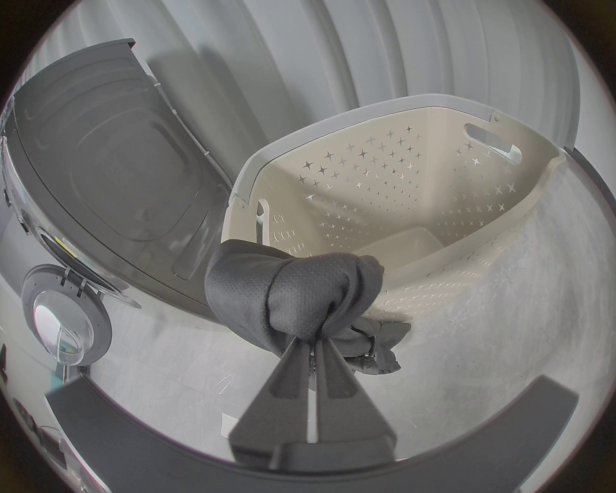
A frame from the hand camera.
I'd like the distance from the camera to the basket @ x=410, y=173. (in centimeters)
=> about 30.9 cm
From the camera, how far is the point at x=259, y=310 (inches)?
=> about 2.9 in
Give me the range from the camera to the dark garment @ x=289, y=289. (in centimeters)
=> about 7.2 cm
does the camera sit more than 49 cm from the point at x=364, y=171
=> no
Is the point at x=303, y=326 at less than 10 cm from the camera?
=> yes
